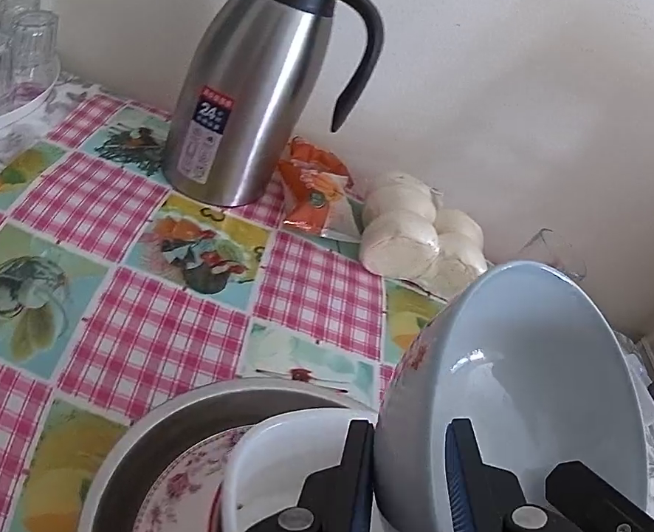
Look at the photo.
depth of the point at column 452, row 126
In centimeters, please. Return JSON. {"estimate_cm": 55.3}
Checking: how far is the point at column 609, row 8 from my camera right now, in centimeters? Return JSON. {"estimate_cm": 41.6}
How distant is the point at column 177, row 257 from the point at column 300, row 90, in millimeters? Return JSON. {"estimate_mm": 190}
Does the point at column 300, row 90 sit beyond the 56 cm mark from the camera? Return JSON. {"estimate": false}
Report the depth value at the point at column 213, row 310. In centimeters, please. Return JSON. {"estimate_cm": 36.6}
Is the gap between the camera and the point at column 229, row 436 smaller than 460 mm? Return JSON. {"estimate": true}
